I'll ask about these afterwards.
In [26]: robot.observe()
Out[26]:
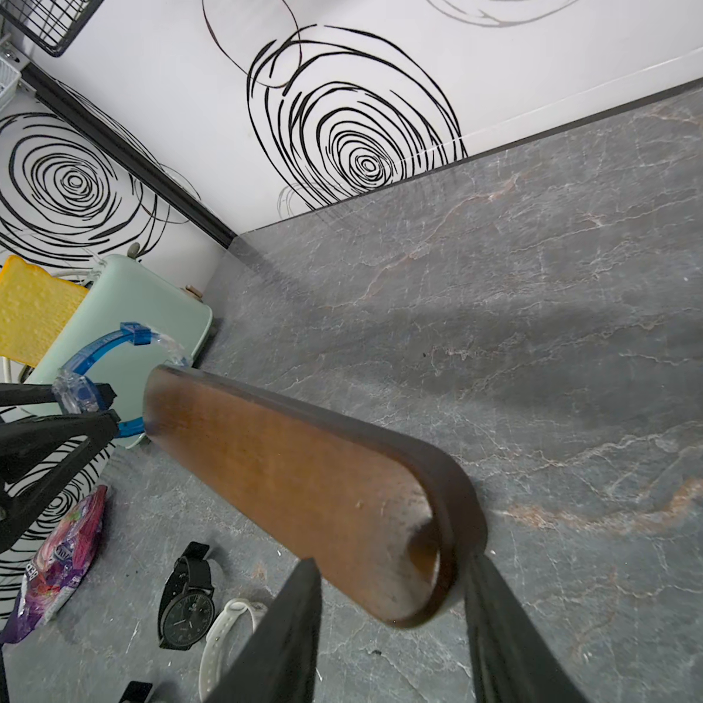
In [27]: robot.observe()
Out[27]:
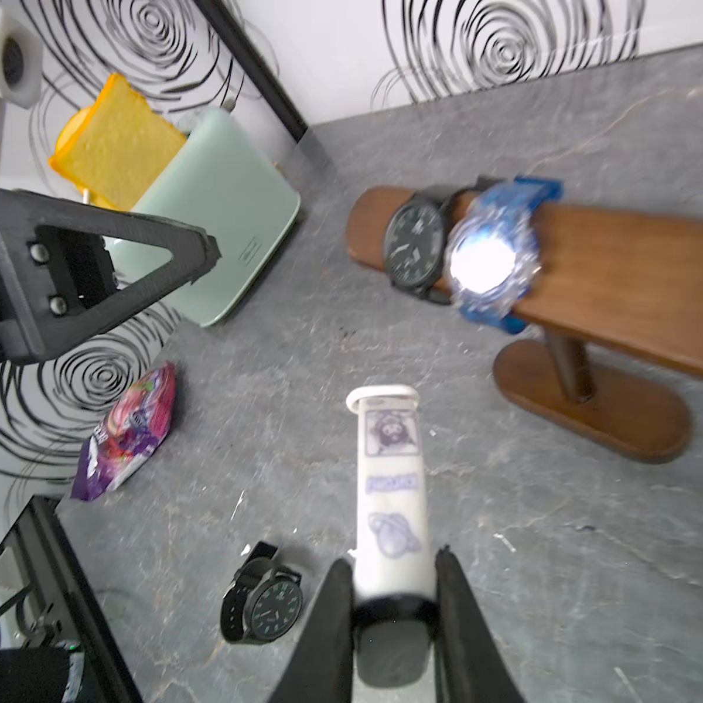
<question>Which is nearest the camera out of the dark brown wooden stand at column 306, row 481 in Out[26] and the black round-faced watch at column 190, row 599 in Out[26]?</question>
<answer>The dark brown wooden stand, by the look of it.</answer>
